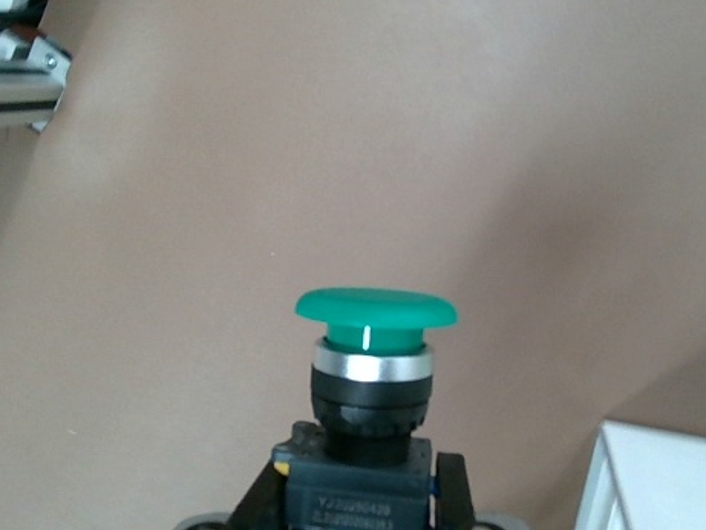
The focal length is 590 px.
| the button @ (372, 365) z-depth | 5.2 inches |
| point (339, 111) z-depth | 19.3 inches |
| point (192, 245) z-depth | 22.0 inches |
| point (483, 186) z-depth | 18.9 inches |
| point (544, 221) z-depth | 18.7 inches |
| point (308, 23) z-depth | 18.8 inches |
